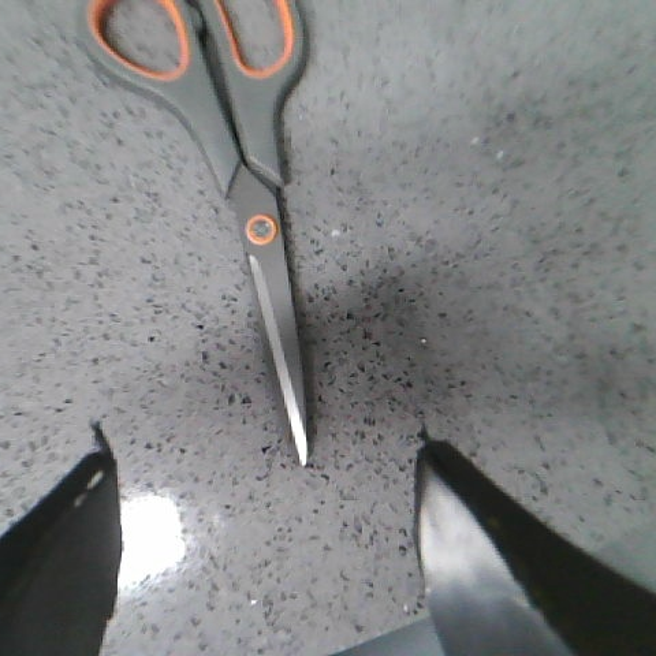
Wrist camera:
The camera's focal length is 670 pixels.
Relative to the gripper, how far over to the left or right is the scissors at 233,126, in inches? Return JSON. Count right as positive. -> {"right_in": -0.4}
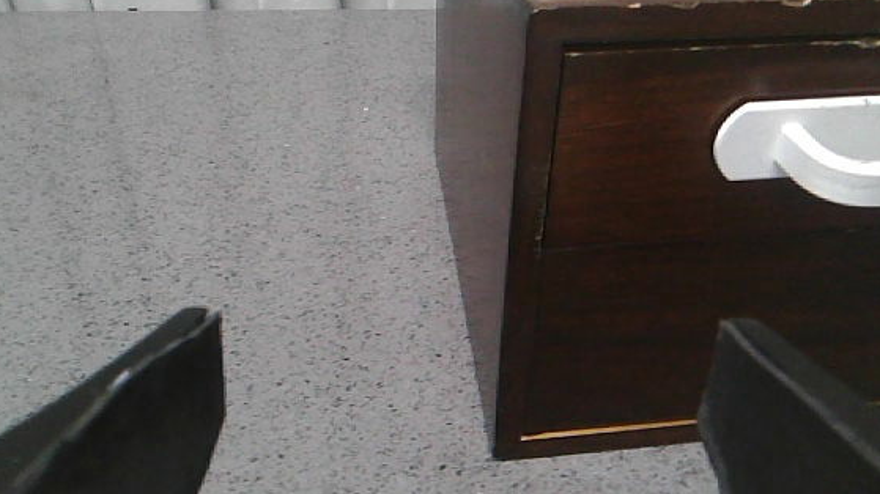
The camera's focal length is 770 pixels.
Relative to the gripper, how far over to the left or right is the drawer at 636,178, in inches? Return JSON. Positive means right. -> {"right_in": 2.3}
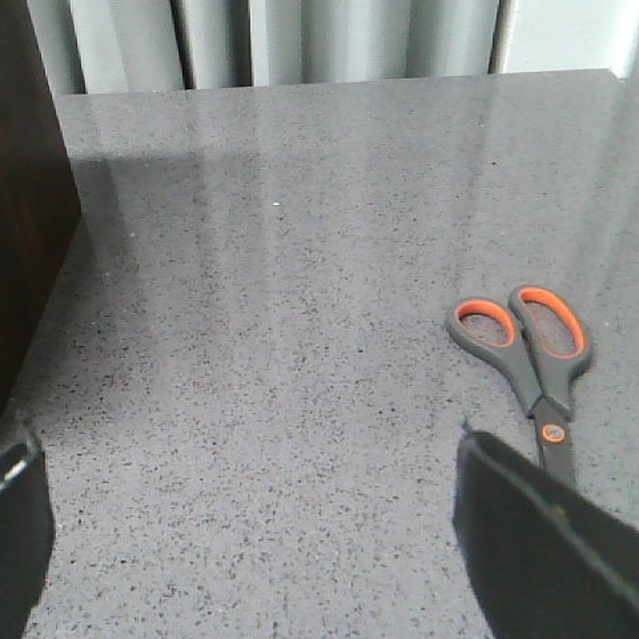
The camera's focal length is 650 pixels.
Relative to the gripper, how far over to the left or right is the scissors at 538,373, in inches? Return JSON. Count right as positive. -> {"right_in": 6.3}
